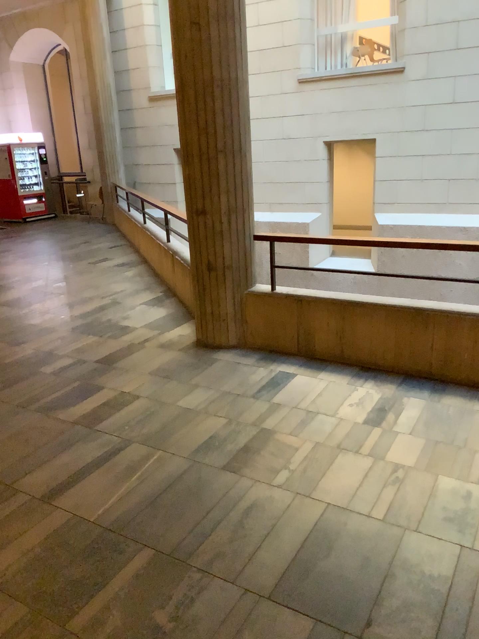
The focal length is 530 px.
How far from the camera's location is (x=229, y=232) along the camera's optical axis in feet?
13.4

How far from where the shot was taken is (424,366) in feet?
11.9

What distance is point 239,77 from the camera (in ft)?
12.5

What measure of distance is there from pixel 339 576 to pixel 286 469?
0.72 meters

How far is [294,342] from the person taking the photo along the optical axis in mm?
4090

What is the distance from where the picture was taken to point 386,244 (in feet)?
11.7

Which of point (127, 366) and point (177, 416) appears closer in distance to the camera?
point (177, 416)

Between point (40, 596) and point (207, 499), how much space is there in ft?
2.64

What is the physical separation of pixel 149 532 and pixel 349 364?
2.08 metres

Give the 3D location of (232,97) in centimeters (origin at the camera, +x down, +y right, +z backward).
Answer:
(-155, -5, -383)

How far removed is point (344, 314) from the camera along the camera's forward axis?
151 inches

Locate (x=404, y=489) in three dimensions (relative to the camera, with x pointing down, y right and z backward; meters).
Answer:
(0.83, 0.78, -2.48)

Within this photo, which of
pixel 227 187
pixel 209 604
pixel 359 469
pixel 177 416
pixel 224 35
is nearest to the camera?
pixel 209 604

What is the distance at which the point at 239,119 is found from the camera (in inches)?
155

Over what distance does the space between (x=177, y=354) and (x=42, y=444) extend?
1.42 metres

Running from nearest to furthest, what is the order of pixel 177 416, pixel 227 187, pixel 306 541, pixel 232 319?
pixel 306 541, pixel 177 416, pixel 227 187, pixel 232 319

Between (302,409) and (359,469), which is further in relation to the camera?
(302,409)

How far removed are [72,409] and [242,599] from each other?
1.88 m

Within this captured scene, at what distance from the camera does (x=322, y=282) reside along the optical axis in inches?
167

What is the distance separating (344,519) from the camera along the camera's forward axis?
7.59 ft

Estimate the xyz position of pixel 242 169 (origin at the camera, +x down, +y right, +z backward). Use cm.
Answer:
(-109, 3, -403)

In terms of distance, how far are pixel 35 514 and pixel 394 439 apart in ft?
6.12

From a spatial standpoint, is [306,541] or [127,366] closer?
[306,541]
